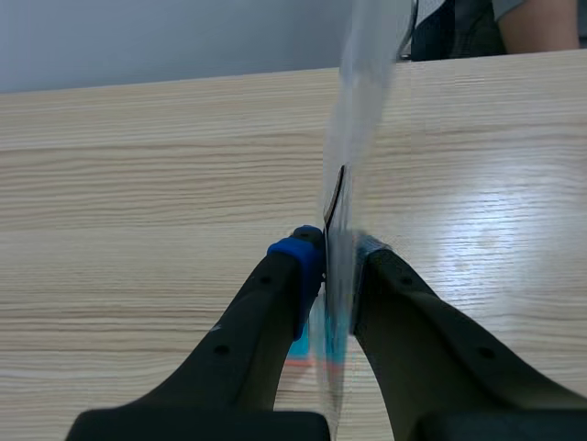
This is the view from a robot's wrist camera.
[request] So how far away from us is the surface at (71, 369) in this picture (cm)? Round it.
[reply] Approx. 22 cm
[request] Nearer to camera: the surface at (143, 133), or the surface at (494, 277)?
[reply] The surface at (494, 277)
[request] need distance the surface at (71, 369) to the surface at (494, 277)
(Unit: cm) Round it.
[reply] Approx. 27 cm
